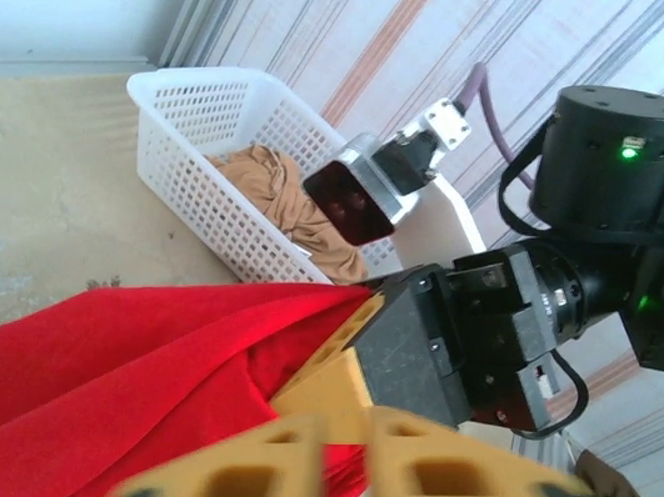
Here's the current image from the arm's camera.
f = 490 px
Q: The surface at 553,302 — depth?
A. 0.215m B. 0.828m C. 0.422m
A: A. 0.215m
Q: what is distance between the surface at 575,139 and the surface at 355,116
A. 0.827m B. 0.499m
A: B. 0.499m
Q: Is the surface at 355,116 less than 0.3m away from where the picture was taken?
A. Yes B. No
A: B. No
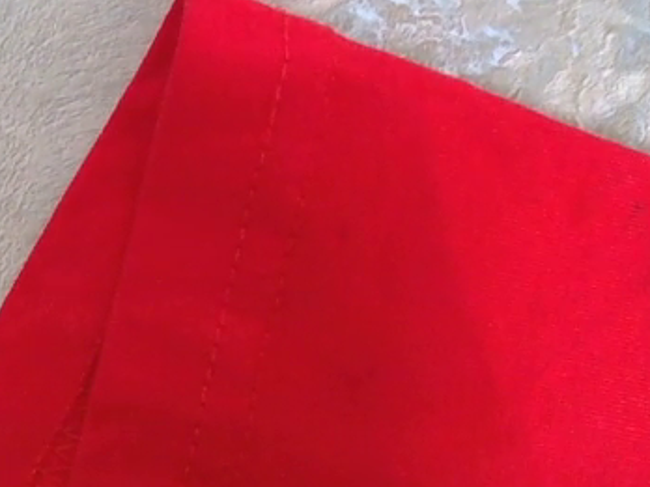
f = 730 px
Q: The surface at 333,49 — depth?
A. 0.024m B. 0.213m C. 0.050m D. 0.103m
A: D. 0.103m
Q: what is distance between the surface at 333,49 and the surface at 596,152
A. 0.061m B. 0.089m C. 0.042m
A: C. 0.042m
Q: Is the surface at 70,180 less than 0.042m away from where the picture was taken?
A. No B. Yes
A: A. No
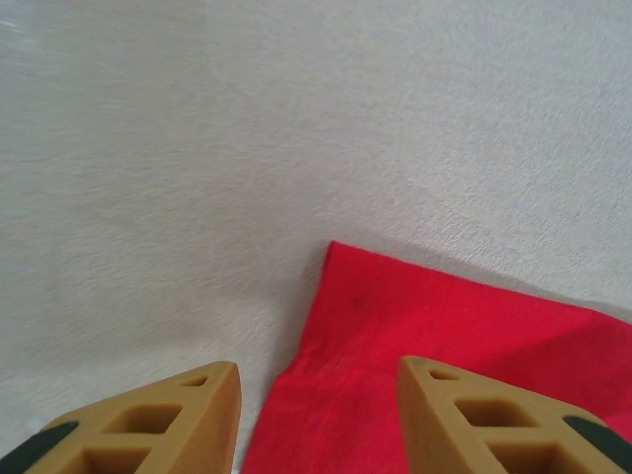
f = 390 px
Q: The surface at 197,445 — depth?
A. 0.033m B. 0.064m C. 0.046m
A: B. 0.064m
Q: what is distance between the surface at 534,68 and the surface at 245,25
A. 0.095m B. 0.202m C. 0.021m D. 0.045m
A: A. 0.095m
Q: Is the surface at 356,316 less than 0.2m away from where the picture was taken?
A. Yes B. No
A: A. Yes
